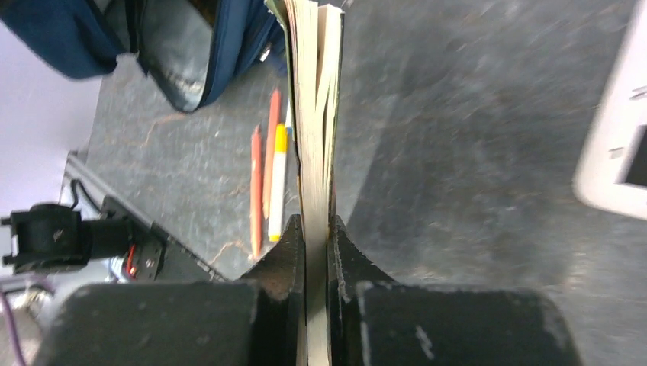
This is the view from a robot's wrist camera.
Which object lies further away from the lens, the point at (46, 82) or the point at (600, 274)?
A) the point at (46, 82)
B) the point at (600, 274)
=> A
What distance separates the point at (59, 168) from the camera?
A) 8.2cm
B) 16.7cm
C) 34.0cm
D) 69.0cm
=> D
Distance between the point at (90, 90) and the point at (600, 274) please
A) 82.0cm
B) 158.0cm
=> A
